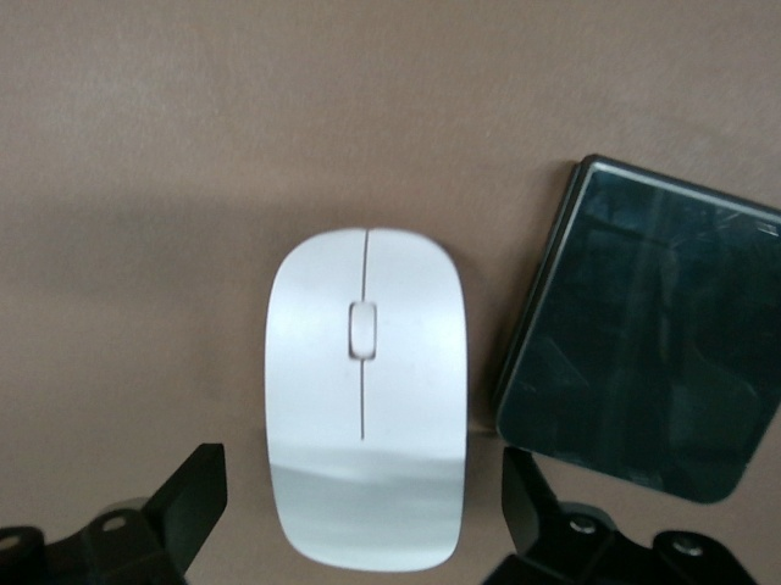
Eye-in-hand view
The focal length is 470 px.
If the goal is to widen the gap to the mouse, should the gripper travel up or down in the image? down
Which side is the mouse on compared to the black phone in the image, right or left? left
Should the gripper go down or up in the frame to narrow its gap to the black phone? up
